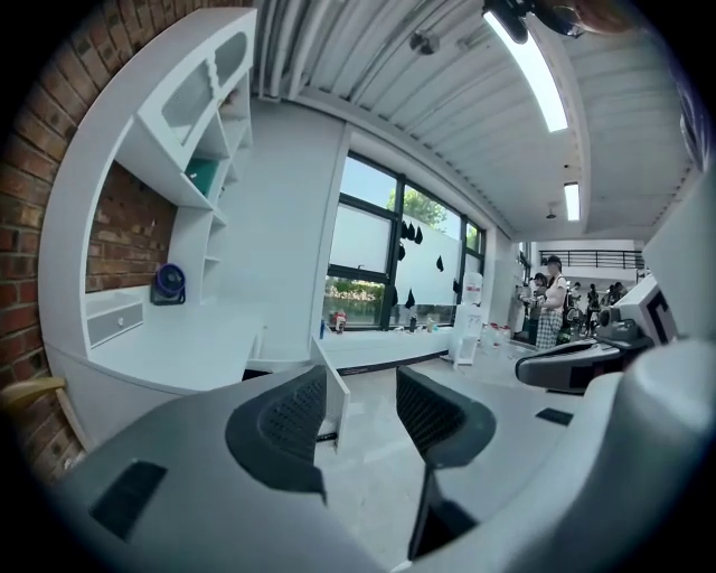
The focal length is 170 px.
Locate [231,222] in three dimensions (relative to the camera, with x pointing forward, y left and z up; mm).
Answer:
(1017, 937, 456)

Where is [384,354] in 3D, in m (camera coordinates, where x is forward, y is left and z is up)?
(1.828, -0.282, -0.793)

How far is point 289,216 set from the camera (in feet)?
4.081

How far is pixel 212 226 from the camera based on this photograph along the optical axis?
85.4 cm

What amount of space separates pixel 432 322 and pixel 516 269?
2431 mm

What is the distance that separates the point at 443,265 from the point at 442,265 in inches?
1.29

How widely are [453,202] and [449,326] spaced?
2205 mm

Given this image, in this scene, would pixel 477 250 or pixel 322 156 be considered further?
pixel 477 250

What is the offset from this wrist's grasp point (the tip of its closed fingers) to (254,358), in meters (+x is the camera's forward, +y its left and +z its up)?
(0.454, 0.415, -0.235)

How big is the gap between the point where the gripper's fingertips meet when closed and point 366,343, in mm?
1691

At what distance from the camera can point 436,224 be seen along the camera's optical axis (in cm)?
255.1

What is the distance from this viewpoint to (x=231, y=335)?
0.450 meters

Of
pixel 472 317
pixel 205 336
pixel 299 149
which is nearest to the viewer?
pixel 205 336

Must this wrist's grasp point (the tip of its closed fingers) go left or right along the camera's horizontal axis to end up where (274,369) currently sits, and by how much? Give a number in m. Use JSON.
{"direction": "left", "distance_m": 0.330}

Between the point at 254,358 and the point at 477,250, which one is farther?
the point at 477,250

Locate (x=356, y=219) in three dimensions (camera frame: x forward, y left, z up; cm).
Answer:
(187.1, 3.7, 74.7)

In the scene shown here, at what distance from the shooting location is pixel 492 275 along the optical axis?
310.1 centimetres

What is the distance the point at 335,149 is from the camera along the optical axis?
4.511 feet

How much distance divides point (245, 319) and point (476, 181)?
11.497 ft

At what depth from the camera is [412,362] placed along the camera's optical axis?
80.13 inches

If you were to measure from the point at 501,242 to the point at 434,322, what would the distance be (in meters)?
2.726

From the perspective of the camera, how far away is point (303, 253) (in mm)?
1337

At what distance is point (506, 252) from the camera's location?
3414 mm

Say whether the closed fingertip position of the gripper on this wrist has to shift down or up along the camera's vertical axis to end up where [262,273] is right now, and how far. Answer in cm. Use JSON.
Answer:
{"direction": "up", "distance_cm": 13.7}

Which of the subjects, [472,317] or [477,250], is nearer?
[472,317]

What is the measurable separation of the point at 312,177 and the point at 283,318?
1234 mm

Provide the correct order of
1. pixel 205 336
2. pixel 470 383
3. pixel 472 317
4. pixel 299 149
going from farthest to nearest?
1. pixel 472 317
2. pixel 470 383
3. pixel 299 149
4. pixel 205 336
